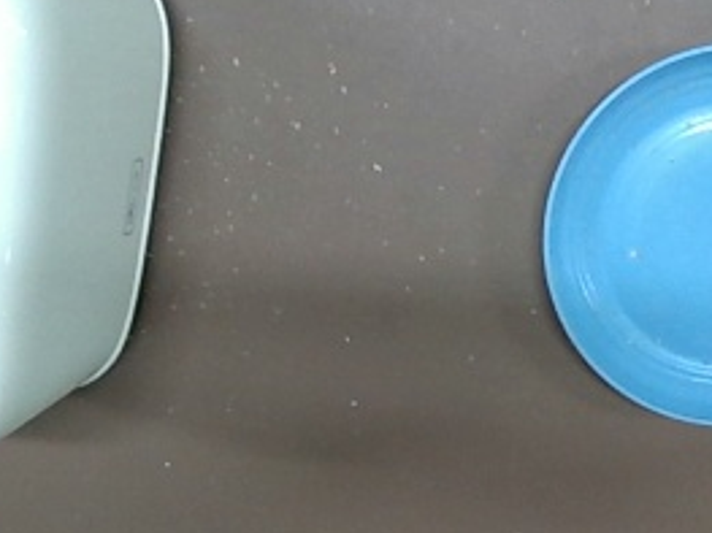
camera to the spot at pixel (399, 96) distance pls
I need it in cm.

54.5 cm

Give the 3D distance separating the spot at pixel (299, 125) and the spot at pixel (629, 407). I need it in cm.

23.1 cm

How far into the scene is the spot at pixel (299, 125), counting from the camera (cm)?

55.5 cm

